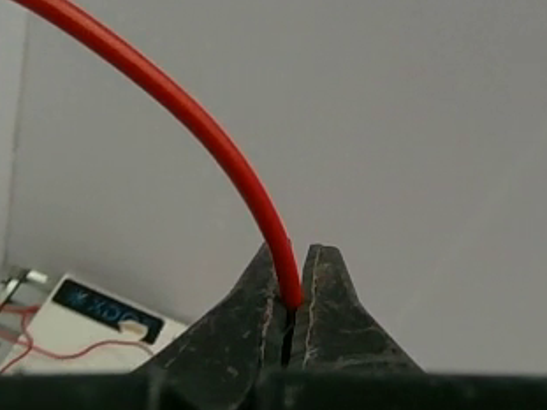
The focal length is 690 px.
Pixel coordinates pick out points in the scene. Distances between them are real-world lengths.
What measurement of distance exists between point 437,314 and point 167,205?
265mm

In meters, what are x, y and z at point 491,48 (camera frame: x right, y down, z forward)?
(0.148, -0.106, 0.453)

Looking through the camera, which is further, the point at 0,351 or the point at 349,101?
the point at 0,351

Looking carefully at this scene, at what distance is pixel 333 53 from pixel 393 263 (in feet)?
0.685

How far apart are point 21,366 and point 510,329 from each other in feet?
1.467

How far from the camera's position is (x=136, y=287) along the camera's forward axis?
2.366 feet

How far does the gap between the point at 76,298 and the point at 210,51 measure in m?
0.328

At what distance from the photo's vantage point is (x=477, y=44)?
1.487ft

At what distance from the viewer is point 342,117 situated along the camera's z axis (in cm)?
52.0

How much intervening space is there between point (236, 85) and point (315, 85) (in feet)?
0.201

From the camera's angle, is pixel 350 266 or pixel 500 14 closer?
pixel 500 14

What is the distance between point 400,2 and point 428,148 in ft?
0.392

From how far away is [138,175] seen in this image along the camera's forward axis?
2.004 feet

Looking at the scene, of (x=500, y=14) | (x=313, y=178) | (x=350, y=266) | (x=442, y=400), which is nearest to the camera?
(x=442, y=400)

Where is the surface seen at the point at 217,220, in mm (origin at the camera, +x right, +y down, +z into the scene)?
(-49, 14, 626)

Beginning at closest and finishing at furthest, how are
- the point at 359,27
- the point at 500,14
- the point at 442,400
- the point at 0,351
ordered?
the point at 442,400 → the point at 500,14 → the point at 359,27 → the point at 0,351

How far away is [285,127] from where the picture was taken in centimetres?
53.9

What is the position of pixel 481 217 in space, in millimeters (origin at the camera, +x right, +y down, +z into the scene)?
(168, 10, 548)

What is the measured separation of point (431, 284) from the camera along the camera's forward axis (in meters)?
0.610

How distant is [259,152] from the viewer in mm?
562

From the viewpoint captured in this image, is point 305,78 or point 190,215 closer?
point 305,78

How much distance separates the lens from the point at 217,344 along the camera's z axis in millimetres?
92

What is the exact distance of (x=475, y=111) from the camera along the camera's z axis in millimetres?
486
